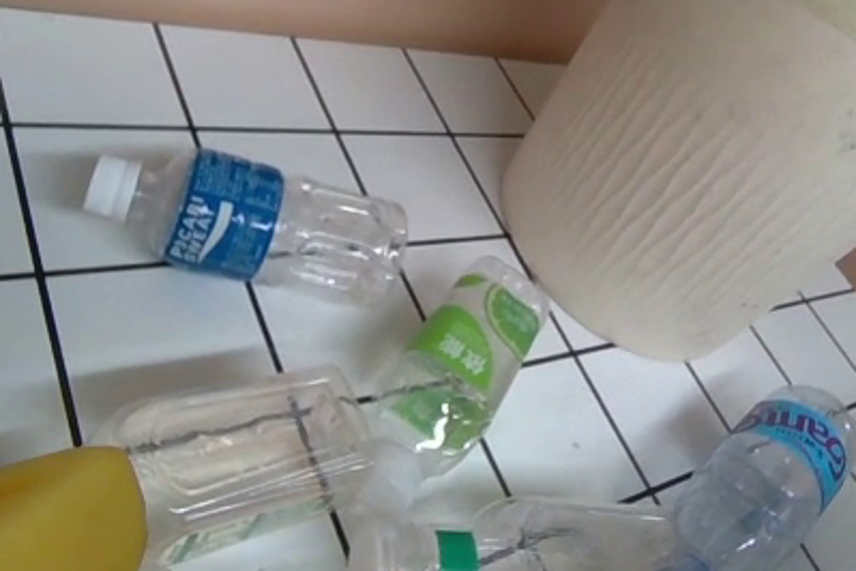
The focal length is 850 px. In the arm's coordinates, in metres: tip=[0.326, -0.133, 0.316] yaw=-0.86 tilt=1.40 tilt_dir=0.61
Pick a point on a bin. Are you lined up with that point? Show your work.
Bin: pixel (721, 179)
Spot straight below the gripper: below the image
Error right in the image ≈ 0.189 m
Error up in the image ≈ 0.333 m
Image right, in the arm's axes = (cos(yaw), sin(yaw)) = (cos(-0.86), sin(-0.86)) = (0.652, -0.758)
Image up, in the arm's axes = (-sin(yaw), cos(yaw)) = (0.758, 0.652)
Move = error right * image right + error up * image up = 0.189 * (0.652, -0.758) + 0.333 * (0.758, 0.652) = (0.376, 0.074) m
Goal = tip + move = (0.326, -0.133) + (0.376, 0.074) = (0.702, -0.059) m
Distance to move = sqrt(0.376^2 + 0.074^2) = 0.383 m
Lined up (within 0.02 m)? 0.383 >= 0.02, so no
